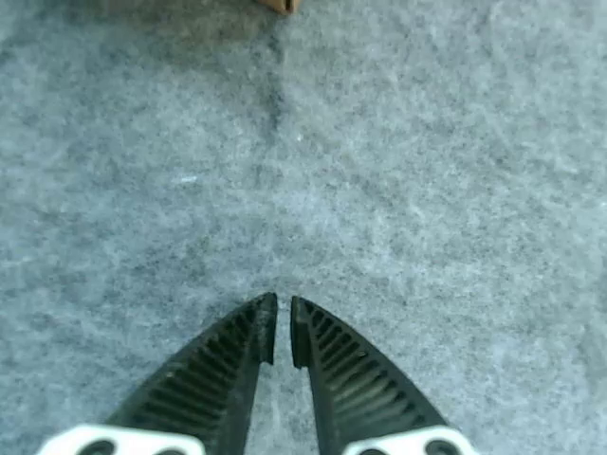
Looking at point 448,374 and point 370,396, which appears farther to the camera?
point 448,374

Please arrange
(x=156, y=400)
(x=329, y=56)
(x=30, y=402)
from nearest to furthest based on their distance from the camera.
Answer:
(x=156, y=400)
(x=30, y=402)
(x=329, y=56)

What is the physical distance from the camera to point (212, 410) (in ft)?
0.28

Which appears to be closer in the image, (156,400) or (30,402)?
(156,400)

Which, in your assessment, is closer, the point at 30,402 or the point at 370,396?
the point at 370,396

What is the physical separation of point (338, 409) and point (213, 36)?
0.12 m

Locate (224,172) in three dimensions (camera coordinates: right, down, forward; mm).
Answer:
(-29, -17, 136)

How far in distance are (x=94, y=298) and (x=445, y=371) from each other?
0.11 metres

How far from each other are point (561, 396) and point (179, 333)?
122 millimetres

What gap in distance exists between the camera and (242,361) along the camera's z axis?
0.319 feet

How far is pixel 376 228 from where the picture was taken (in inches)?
5.44

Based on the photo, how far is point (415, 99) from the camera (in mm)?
145

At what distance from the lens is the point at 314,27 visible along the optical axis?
0.14 metres

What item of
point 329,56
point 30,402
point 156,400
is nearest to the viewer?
point 156,400

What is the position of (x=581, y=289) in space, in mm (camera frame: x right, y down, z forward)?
(89, 20, 142)

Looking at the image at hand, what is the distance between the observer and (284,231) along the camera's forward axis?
0.14 m

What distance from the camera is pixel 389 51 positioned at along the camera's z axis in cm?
14.6

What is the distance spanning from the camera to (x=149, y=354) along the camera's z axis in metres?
0.13

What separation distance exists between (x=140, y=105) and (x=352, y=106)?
68mm

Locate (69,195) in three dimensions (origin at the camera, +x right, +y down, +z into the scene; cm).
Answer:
(-7.4, -1.0, 13.0)

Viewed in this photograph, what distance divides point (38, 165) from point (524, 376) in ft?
0.54

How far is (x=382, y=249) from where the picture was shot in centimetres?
13.8

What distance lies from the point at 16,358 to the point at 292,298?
81 millimetres
